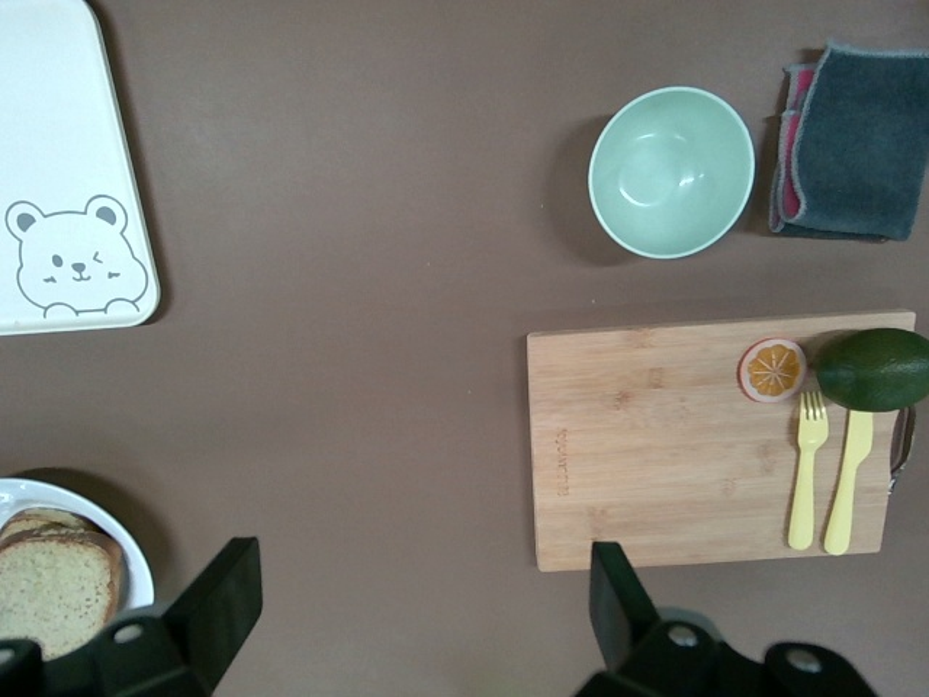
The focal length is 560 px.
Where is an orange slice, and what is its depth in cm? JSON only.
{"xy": [772, 366], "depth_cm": 48.2}
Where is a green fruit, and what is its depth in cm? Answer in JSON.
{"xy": [873, 369], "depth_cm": 42.9}
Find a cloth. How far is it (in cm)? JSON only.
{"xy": [852, 145], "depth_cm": 43.3}
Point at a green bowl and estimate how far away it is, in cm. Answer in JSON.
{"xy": [672, 163], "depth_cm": 44.4}
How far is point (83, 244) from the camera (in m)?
0.481
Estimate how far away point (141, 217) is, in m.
0.474
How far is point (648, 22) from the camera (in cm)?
43.0
